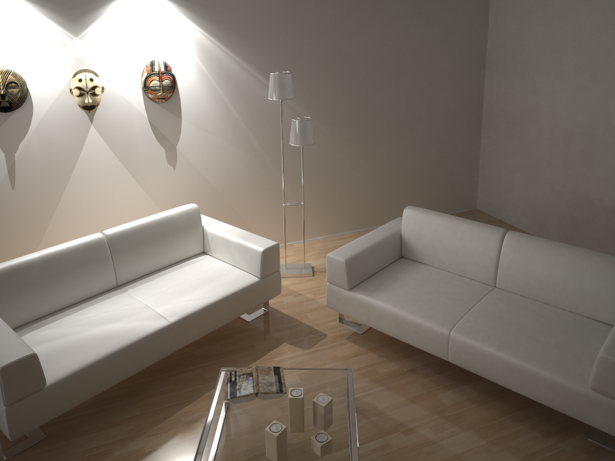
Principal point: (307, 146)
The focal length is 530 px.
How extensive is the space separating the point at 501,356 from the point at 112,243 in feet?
7.86

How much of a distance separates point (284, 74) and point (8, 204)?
7.48 ft

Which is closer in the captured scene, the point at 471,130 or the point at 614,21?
the point at 614,21

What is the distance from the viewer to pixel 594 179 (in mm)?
4390

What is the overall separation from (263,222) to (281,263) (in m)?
0.44

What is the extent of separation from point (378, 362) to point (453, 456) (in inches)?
30.3

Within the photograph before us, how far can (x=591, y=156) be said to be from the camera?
14.4ft

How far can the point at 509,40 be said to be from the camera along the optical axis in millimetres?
5089

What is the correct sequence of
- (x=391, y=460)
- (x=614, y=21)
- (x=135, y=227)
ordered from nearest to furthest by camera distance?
(x=391, y=460)
(x=135, y=227)
(x=614, y=21)

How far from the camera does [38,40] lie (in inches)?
149

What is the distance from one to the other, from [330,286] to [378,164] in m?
1.95

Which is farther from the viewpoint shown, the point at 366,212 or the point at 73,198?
the point at 366,212

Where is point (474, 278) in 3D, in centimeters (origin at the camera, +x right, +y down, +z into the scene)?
(108, 85, 339)

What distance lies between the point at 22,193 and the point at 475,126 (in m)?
4.25

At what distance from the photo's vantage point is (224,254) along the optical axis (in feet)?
12.2

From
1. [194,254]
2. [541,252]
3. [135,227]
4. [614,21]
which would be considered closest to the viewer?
[541,252]

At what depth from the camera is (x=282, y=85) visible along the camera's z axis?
12.9 ft

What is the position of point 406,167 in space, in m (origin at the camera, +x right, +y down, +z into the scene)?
(1.00, 0.21, 5.30)

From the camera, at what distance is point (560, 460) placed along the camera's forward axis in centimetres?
250

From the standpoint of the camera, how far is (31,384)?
2.43m

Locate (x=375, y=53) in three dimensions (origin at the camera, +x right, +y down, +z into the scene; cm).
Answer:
(63, -87, 488)

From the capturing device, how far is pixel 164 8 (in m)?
4.07

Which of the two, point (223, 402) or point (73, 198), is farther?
point (73, 198)
